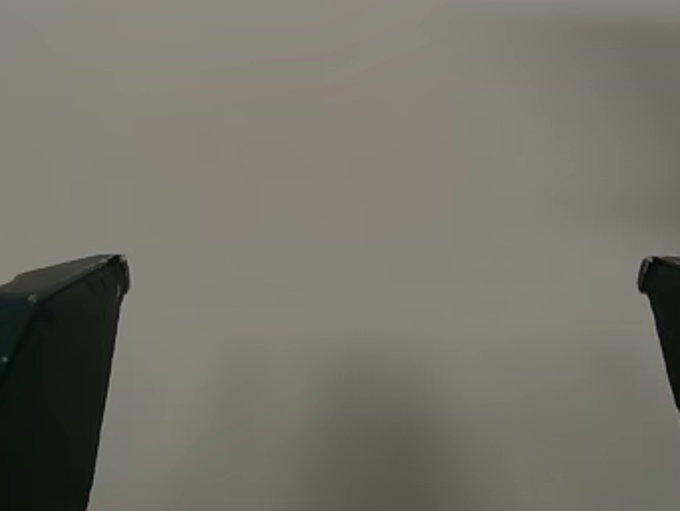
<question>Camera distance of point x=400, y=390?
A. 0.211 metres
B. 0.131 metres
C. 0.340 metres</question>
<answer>B</answer>
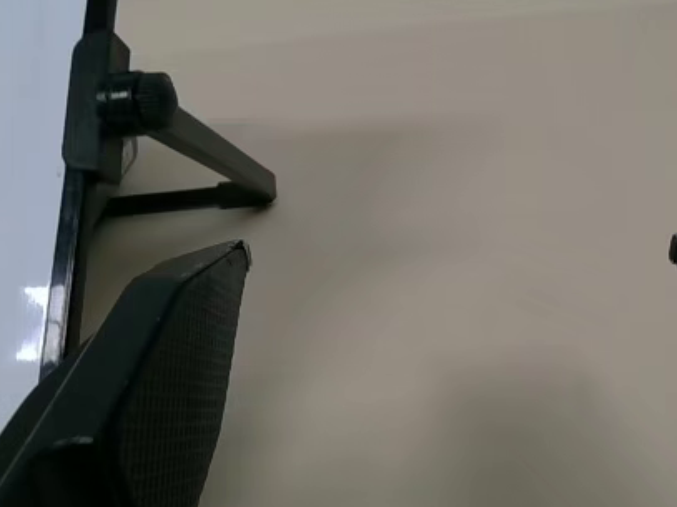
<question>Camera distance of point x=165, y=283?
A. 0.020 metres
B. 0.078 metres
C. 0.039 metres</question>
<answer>B</answer>
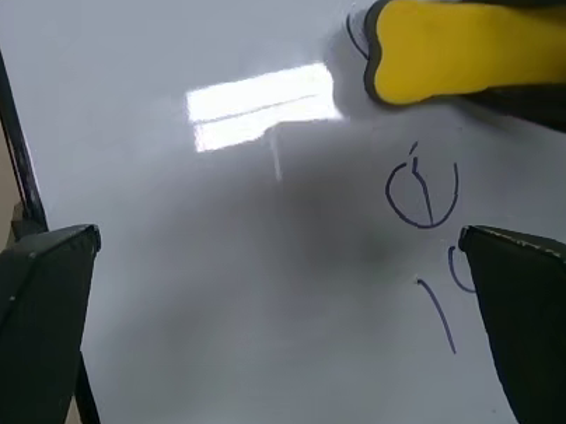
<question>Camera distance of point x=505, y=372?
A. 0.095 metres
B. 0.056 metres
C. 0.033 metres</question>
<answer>A</answer>
